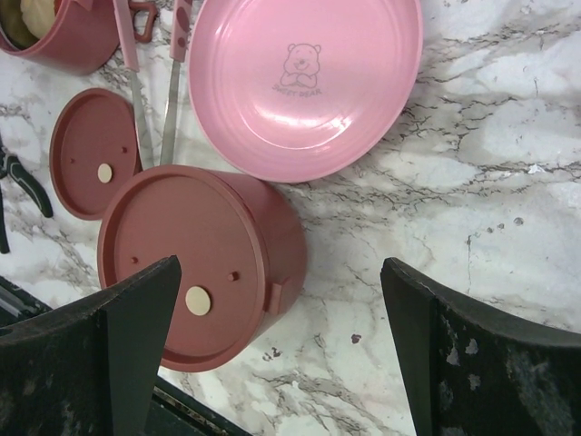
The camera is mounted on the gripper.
If both were identical tools, which would look larger to this wrist camera, the dusty-red round tier near (x=232, y=232) or the maroon lid near (x=93, y=144)?
A) the maroon lid
B) the dusty-red round tier
B)
Which way should I push the maroon lid near (x=93, y=144) to get it farther from the dusty-red round tier near (x=232, y=232): right or left, from the camera's view?
A) left
B) right
A)
Which has less clearance from the photo's bottom edge, the maroon lid near (x=93, y=144) or the dusty-red round tier near (x=232, y=232)?
A) the maroon lid
B) the dusty-red round tier
B)
Sweeping the maroon lid near (x=93, y=144) farther from the dusty-red round tier near (x=232, y=232): fingers go on which side of the maroon lid near (x=93, y=144), left or right, in the camera view?
A) left
B) right
B)
